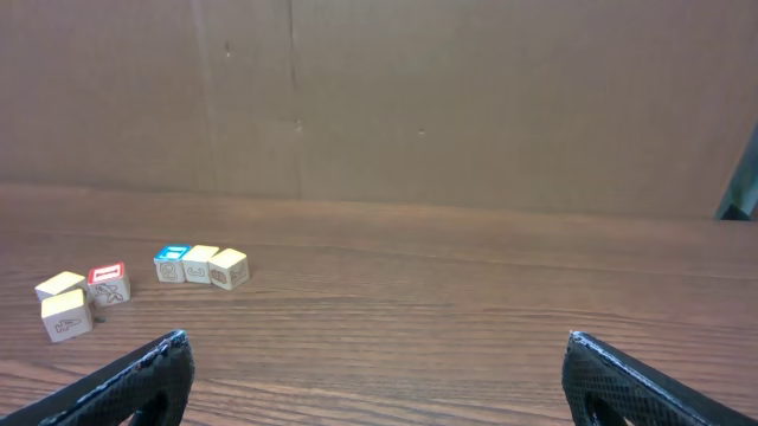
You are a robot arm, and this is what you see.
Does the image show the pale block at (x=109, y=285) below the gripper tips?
no
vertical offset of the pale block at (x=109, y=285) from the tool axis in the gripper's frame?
down 15.6 cm
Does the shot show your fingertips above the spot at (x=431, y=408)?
yes
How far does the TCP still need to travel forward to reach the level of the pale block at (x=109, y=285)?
24.3 cm
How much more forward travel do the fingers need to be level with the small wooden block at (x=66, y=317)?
19.6 cm
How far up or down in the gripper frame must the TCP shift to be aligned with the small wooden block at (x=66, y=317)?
down 15.7 cm
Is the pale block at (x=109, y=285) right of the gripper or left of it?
left
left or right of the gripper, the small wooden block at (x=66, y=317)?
left
